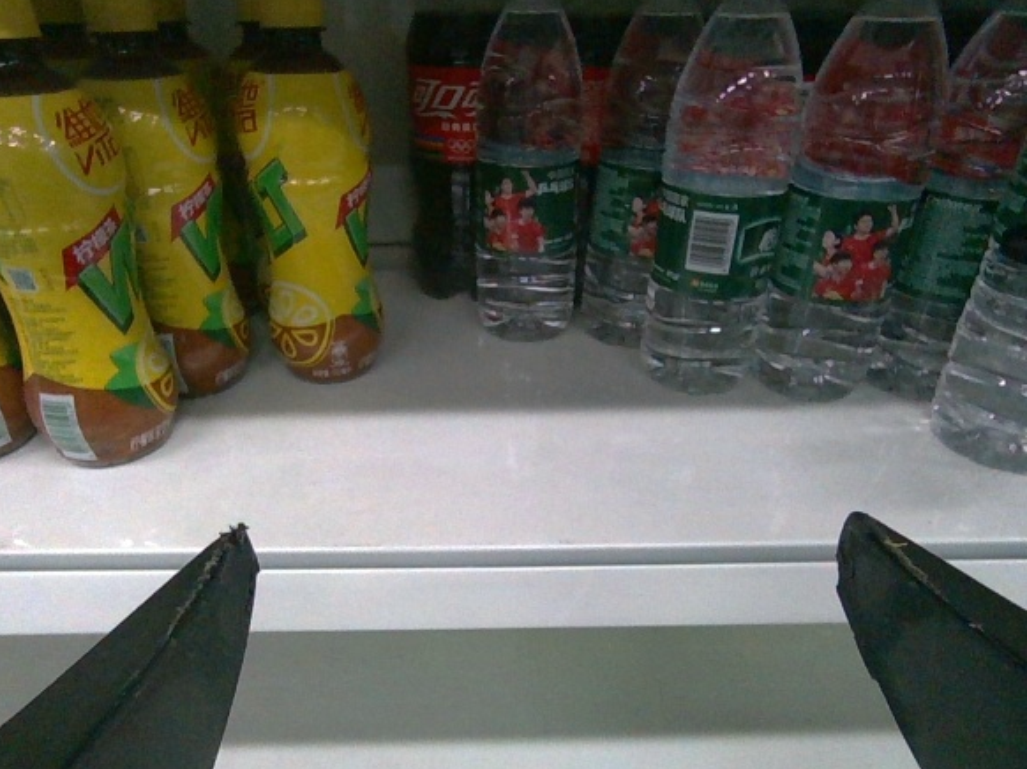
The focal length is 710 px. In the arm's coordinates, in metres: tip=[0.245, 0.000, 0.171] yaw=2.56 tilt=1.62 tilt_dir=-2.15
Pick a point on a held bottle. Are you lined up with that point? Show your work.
Held bottle: pixel (983, 358)
Spot straight below the gripper: below the image
Gap right in the image ≈ 0.231 m
Gap up in the image ≈ 0.222 m
Image right, in the arm's axes = (cos(yaw), sin(yaw)) = (cos(2.56), sin(2.56)) = (-0.836, 0.549)
Image up, in the arm's axes = (-sin(yaw), cos(yaw)) = (-0.549, -0.836)
Move = gap right * image right + gap up * image up = 0.231 * (-0.836, 0.549) + 0.222 * (-0.549, -0.836) = (-0.315, -0.059) m
New position = tip + move = (0.245, 0.000) + (-0.315, -0.059) = (-0.070, -0.059) m
Distance to move = sqrt((-0.315)^2 + (-0.059)^2) = 0.320 m
Lined up (within 0.02 m)? 0.320 >= 0.02, so no
